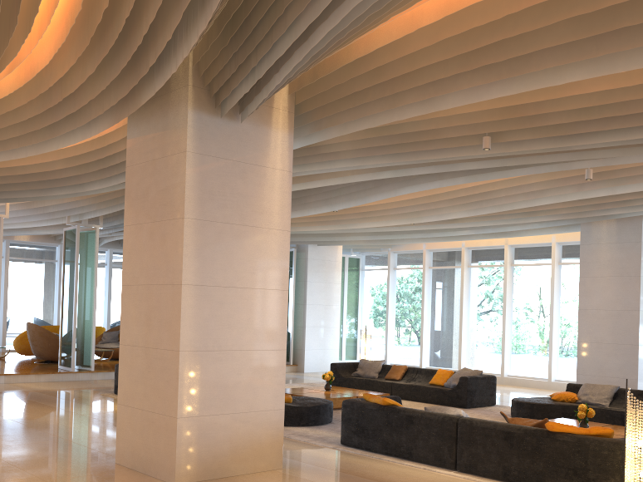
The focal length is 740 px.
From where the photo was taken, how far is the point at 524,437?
22.7ft

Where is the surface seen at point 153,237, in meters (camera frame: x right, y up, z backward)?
(-1.66, 0.03, -7.50)

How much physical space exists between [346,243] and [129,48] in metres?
13.6

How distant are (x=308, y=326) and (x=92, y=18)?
14.6m

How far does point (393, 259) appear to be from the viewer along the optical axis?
843 inches

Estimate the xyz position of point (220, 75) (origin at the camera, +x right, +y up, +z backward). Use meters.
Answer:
(-0.90, 1.49, -6.92)

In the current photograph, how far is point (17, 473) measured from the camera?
23.8ft

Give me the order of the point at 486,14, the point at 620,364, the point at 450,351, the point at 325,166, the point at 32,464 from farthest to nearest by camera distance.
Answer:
1. the point at 450,351
2. the point at 620,364
3. the point at 325,166
4. the point at 32,464
5. the point at 486,14

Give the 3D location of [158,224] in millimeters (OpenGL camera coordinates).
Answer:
(-1599, 151, -7442)

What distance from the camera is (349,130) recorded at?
25.2 feet

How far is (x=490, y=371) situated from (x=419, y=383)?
15.9 ft

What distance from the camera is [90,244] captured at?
17.1 m

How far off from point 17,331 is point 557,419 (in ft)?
58.5

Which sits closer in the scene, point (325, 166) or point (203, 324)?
point (203, 324)

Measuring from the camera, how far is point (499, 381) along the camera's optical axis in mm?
17943

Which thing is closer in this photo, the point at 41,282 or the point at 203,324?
the point at 203,324

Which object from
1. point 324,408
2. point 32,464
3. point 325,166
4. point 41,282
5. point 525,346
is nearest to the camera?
point 32,464

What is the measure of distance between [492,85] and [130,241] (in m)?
4.02

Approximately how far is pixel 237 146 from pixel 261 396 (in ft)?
8.29

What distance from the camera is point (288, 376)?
62.0 ft

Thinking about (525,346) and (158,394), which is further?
(525,346)

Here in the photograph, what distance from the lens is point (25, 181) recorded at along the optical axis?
12.8 metres

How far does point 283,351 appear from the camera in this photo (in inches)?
304
